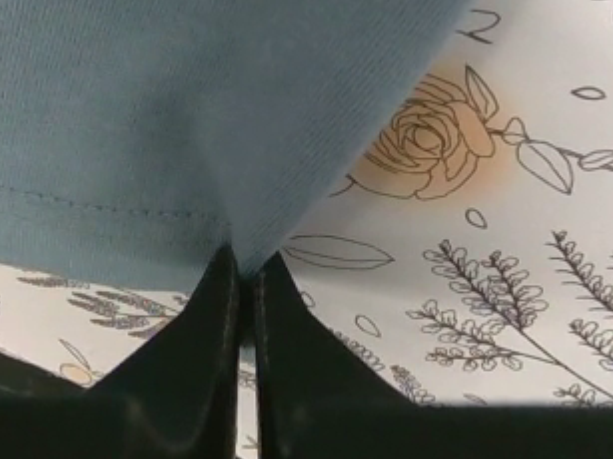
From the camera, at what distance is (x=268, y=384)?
0.283ft

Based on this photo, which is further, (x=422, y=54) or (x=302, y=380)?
(x=422, y=54)

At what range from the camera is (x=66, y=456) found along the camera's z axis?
33 mm

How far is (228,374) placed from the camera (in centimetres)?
8.8

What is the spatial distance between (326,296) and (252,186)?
0.099 ft

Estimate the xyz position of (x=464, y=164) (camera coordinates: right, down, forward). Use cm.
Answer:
(2.5, -1.1, 12.8)

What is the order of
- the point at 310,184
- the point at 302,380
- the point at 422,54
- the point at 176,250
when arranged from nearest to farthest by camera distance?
the point at 302,380
the point at 422,54
the point at 310,184
the point at 176,250

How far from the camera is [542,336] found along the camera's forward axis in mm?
151

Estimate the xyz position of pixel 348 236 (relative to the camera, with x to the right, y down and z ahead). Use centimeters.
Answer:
(0.7, 0.1, 14.4)

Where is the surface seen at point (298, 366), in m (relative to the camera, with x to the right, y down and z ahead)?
(-0.001, 0.015, 0.091)

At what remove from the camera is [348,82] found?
120 mm

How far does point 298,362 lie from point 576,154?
0.190ft

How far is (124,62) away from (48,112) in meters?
0.020

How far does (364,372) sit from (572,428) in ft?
0.183

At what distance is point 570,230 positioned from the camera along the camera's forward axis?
0.132 m

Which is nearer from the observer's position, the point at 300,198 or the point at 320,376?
the point at 320,376

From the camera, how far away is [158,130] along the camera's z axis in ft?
0.449

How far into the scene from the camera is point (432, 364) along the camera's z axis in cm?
16.4

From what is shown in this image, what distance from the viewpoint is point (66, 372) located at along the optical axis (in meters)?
0.199

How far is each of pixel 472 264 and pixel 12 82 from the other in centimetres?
8.7

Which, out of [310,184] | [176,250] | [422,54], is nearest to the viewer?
[422,54]

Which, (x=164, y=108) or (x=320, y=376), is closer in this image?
(x=320, y=376)
